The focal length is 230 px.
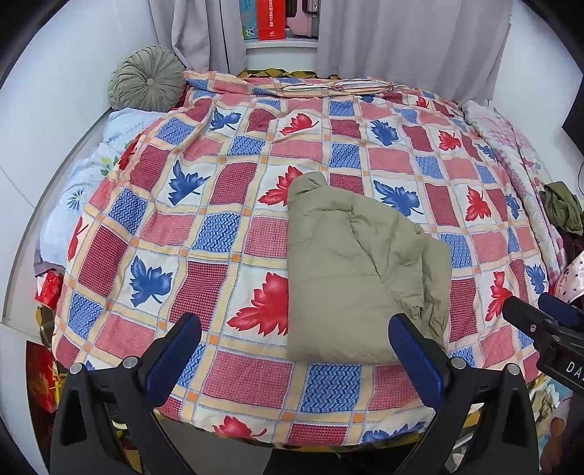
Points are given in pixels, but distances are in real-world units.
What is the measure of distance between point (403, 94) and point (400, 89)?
0.05 metres

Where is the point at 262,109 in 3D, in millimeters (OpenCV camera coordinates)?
(-107, -476, 658)

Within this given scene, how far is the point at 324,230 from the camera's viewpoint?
0.37 metres

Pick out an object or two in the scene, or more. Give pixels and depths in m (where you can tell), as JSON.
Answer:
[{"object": "light floral quilt", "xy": [84, 182]}, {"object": "round green cushion", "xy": [147, 78]}, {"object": "olive-green padded garment", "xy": [361, 270], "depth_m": 0.338}, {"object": "leaf-patterned bedspread", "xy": [226, 204], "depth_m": 0.514}]

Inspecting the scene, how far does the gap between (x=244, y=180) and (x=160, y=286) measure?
0.33m

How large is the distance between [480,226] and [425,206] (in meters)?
0.20

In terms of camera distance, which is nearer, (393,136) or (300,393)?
(300,393)

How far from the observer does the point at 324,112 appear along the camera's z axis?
689mm

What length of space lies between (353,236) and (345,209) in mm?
54

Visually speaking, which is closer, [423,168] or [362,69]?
[423,168]

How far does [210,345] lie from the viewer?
377 millimetres

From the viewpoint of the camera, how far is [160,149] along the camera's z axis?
0.52 meters

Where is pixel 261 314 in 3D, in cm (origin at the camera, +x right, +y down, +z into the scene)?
(-6.2, 12.3, 41.3)

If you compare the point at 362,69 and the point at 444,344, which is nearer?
the point at 444,344

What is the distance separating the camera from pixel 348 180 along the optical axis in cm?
58.6

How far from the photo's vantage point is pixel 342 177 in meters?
0.59

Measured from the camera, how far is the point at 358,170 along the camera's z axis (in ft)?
1.98

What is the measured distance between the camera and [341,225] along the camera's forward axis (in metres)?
0.37
